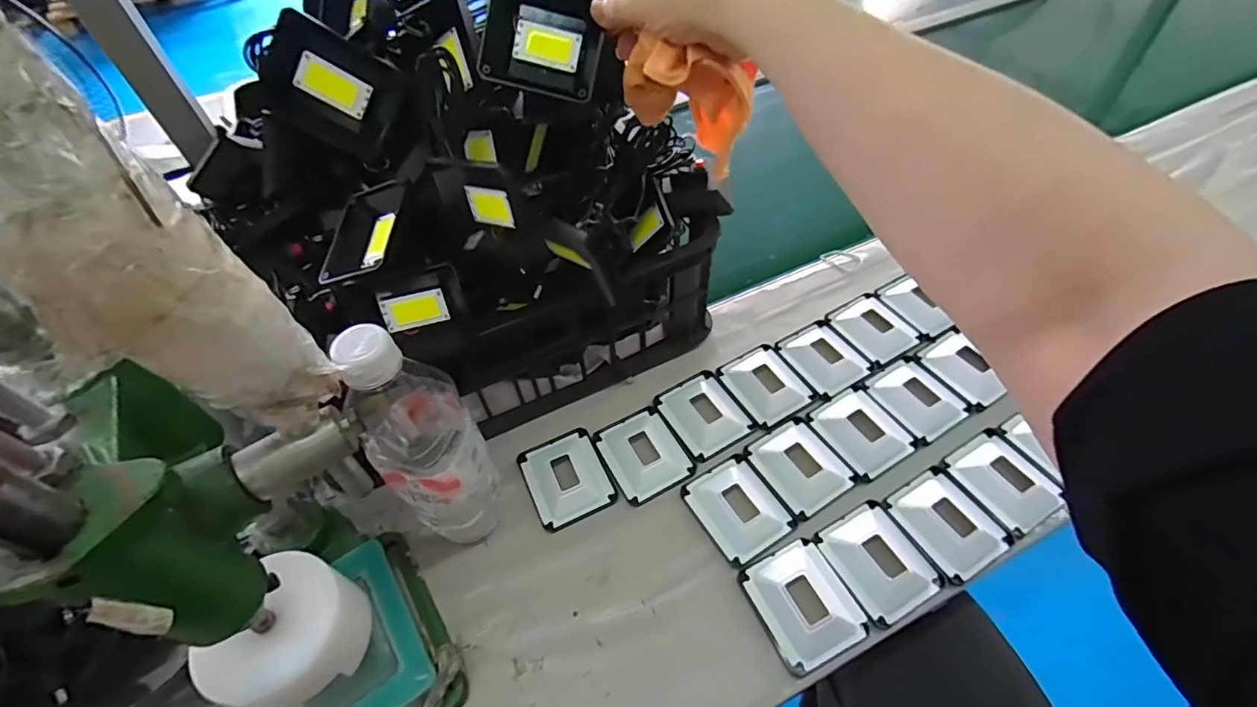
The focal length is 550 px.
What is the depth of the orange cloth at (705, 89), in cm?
35.1
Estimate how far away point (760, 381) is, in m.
0.529
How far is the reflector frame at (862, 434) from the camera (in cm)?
49.8
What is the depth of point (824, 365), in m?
0.544
